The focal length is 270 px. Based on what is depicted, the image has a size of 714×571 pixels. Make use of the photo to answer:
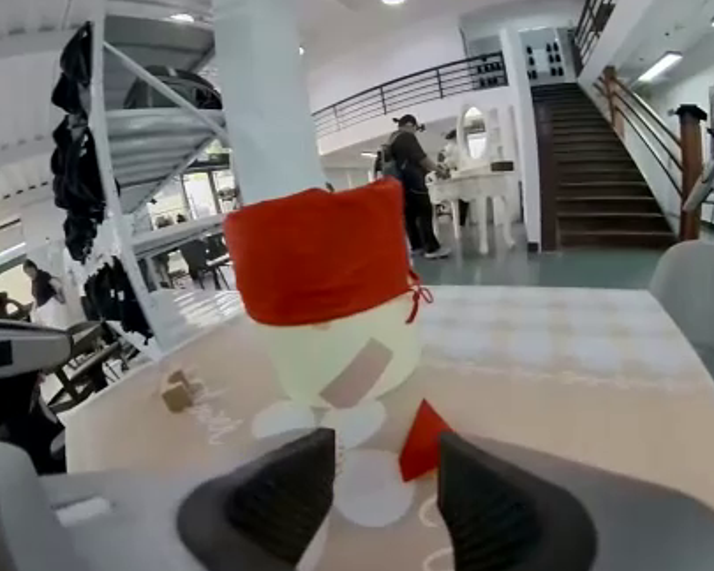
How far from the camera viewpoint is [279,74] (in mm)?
814

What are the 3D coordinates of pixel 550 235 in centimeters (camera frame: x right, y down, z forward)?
(174.4, -48.4, 203.3)

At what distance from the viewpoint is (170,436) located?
24.4 cm

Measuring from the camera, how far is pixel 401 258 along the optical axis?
0.236m

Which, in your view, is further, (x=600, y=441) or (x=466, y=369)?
(x=466, y=369)

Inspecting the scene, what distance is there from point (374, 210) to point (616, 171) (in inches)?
151.60

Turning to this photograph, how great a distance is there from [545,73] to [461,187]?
4.344 meters

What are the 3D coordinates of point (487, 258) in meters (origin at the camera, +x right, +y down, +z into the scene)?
(1.210, -0.267, 2.295)

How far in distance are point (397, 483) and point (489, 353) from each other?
0.177 meters

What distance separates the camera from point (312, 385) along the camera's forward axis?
242 millimetres

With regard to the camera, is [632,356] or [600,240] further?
[600,240]

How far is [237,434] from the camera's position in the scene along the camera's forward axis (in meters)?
0.235

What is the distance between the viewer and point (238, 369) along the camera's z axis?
1.185ft

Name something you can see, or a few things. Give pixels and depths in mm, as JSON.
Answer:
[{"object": "container", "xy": [319, 259], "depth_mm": 202}, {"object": "red block", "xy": [423, 437], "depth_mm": 169}]

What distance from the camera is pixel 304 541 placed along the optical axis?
6.4 cm

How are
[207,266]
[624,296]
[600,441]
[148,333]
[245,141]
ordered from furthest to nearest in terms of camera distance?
[207,266], [245,141], [148,333], [624,296], [600,441]

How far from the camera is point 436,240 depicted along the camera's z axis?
2.600 metres

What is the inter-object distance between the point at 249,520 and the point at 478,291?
45.5cm
